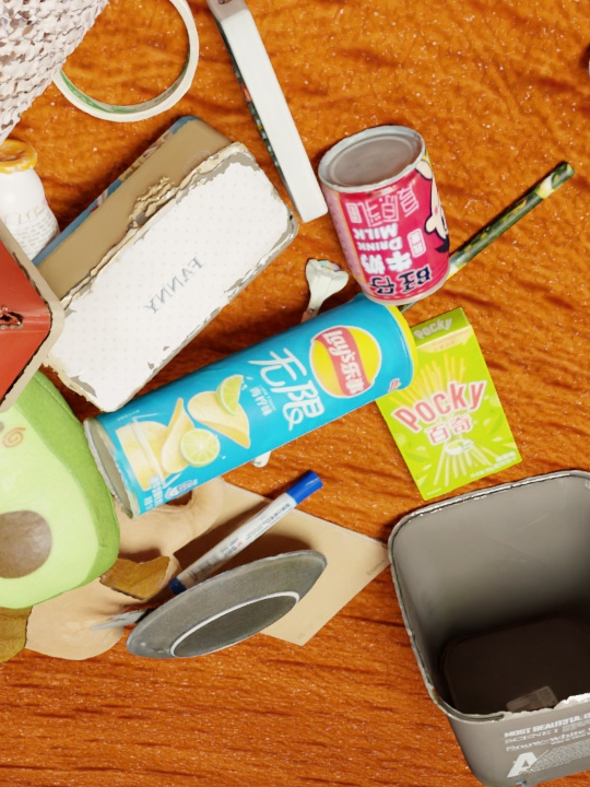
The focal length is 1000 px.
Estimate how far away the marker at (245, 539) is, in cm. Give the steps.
Opposite edges: (172, 592), (318, 476)
Real span across the view ≈ 14.7 cm
Span in the image = √((318 - 172)² + (592 - 476)²) = 186 px
Depth = focal length × real span / span in the image = 1000 × 14.7 / 186 = 79.0 cm
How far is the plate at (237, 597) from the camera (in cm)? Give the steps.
Opposite edges: (134, 654), (326, 560)
Real span across the view ≈ 17.4 cm
Span in the image = √((326 - 134)² + (654 - 560)²) = 214 px
Depth = focal length × real span / span in the image = 1000 × 17.4 / 214 = 81.3 cm
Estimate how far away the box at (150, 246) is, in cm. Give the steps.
Opposite edges: (46, 364), (256, 161)
Real span across the view ≈ 17.3 cm
Span in the image = √((256 - 46)² + (364 - 161)²) = 292 px
Depth = focal length × real span / span in the image = 1000 × 17.3 / 292 = 59.2 cm
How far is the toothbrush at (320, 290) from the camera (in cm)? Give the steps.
Opposite edges: (340, 266), (252, 465)
Real span across the view ≈ 15.7 cm
Span in the image = √((340 - 252)² + (465 - 266)²) = 218 px
Depth = focal length × real span / span in the image = 1000 × 15.7 / 218 = 72.0 cm
